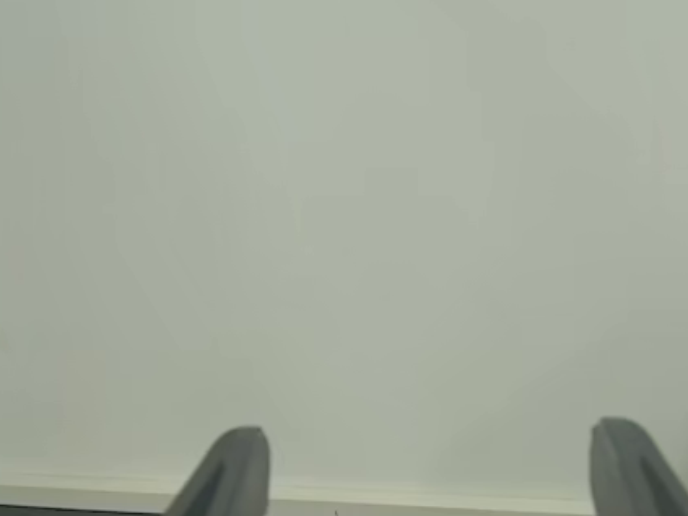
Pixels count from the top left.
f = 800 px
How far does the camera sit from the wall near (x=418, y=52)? Approximately 46.8 centimeters
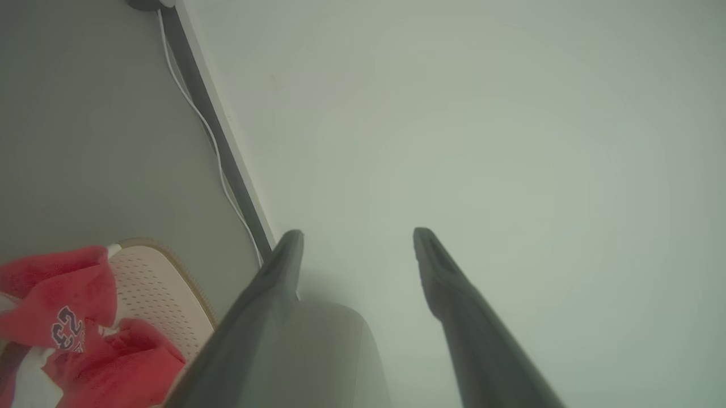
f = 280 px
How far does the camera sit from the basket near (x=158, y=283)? Approximately 40.9 centimeters
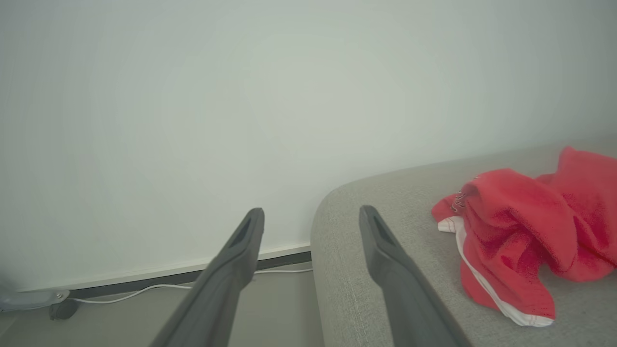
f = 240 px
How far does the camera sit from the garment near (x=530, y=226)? Approximately 16.6 centimeters
